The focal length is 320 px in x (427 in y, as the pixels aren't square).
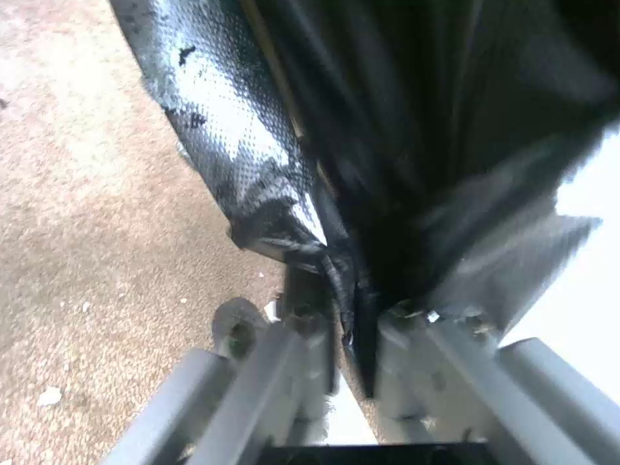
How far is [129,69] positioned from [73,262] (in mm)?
257

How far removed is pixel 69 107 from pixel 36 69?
0.189 ft

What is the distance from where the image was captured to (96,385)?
0.268 meters

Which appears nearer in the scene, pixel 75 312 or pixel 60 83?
pixel 75 312

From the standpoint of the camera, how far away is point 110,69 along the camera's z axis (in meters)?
0.444

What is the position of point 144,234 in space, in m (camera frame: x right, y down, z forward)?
(-0.184, 0.002, 0.352)

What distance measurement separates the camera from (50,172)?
1.103ft

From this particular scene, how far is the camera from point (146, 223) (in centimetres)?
35.8

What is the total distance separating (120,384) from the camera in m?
0.276

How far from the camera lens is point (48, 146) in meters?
0.350

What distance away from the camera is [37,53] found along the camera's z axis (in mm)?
402

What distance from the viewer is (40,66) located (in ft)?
1.296

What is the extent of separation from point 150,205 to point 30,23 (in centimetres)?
26.6

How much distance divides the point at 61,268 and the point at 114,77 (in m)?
0.239

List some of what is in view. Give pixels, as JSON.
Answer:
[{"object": "bag", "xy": [257, 146]}]

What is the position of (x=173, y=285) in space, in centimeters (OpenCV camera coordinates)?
(-14.6, 4.3, 33.9)

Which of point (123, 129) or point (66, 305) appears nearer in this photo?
point (66, 305)
